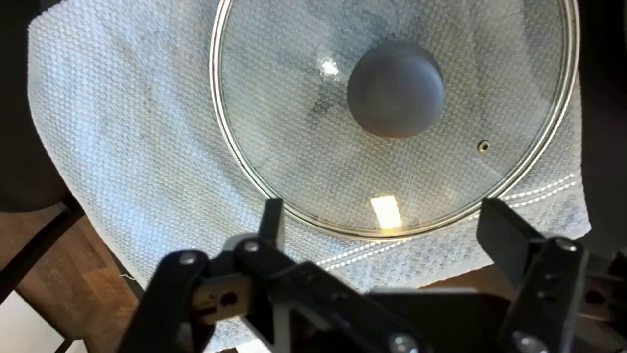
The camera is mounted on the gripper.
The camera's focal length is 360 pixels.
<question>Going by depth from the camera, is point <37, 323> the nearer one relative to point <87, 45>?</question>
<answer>No.</answer>
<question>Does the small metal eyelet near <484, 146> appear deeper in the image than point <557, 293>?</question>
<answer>Yes.</answer>
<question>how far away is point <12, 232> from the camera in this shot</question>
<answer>The camera is 1.216 m from point <12, 232>.</answer>
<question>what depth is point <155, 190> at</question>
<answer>Around 0.313 m.</answer>
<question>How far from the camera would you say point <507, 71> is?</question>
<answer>Point <507, 71> sits about 0.263 m away.</answer>
